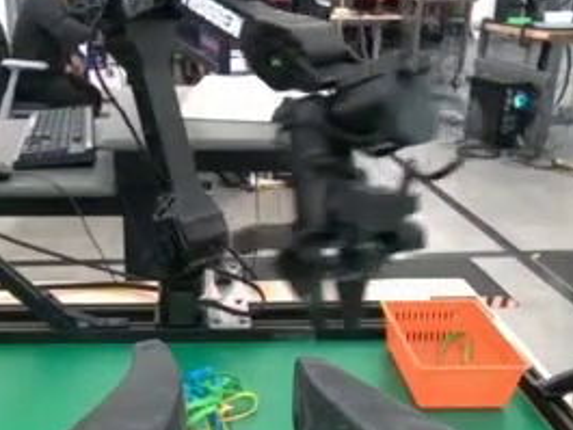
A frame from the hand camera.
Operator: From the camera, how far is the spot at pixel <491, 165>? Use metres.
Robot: 4.743 metres
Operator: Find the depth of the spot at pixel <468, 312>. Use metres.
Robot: 0.846 metres
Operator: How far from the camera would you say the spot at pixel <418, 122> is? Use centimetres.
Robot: 57.9 centimetres
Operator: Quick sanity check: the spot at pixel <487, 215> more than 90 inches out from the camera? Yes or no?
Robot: yes
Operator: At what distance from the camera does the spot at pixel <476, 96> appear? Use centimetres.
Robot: 503.7 centimetres
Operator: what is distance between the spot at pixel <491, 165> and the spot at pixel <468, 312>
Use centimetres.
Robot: 406.2 centimetres
